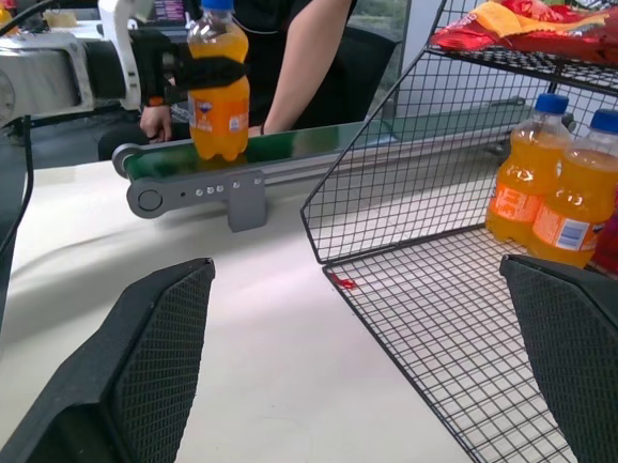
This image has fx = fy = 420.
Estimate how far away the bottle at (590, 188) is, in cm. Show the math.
True size ≈ 5.2 cm
Edge pixels: (560, 175), (614, 199)
Size in the image = √((614 - 560)² + (199 - 175)²) = 59 px
Depth = focal length × true size / size in the image = 420 × 5.2 / 59 = 37.0 cm
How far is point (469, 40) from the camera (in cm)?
28.4
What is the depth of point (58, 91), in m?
0.322
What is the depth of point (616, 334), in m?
0.065
